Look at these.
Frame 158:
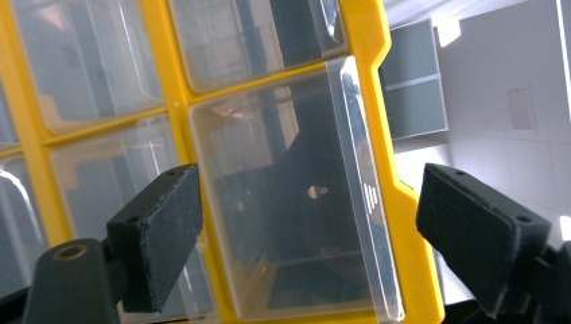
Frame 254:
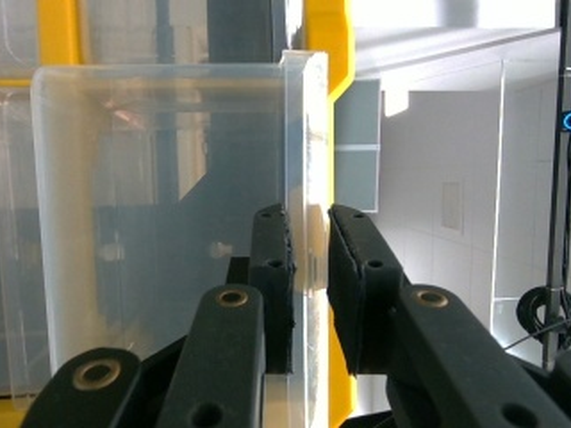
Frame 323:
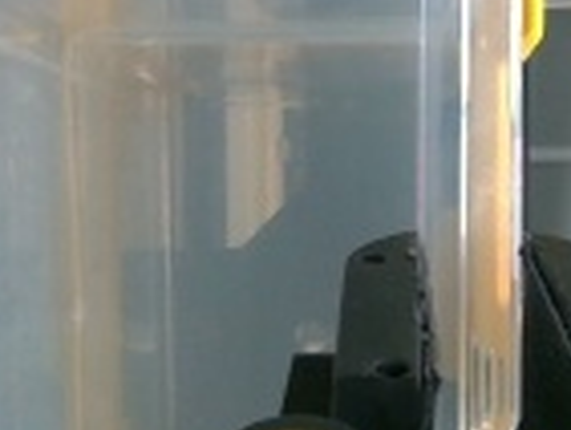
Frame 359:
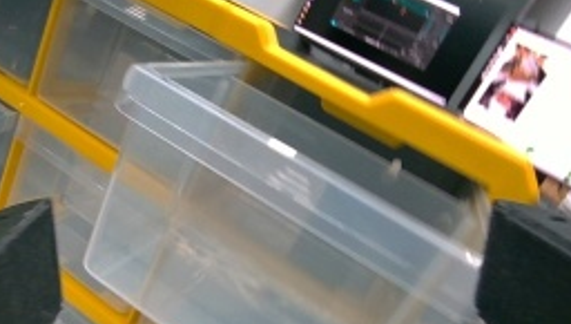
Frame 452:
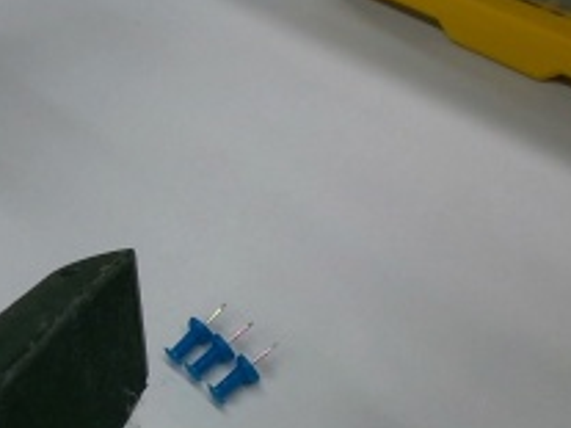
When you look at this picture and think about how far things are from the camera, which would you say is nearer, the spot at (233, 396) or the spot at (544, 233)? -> The spot at (233, 396).
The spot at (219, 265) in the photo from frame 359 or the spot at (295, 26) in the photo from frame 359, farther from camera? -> The spot at (295, 26) in the photo from frame 359.
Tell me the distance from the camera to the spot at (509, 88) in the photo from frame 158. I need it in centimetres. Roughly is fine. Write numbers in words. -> Two hundred one centimetres.
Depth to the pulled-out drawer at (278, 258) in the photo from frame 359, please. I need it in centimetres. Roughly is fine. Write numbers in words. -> Fifteen centimetres.
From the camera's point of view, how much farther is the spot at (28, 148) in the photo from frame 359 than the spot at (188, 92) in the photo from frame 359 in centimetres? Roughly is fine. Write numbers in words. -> Fifteen centimetres.
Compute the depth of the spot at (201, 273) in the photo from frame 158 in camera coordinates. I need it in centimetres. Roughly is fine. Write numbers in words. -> Fifteen centimetres.
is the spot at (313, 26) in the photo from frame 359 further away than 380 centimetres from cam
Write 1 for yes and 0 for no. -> 0
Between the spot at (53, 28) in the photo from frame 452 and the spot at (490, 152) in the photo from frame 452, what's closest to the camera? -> The spot at (490, 152) in the photo from frame 452.
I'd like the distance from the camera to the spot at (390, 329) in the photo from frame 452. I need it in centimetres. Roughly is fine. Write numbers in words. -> Eighteen centimetres.
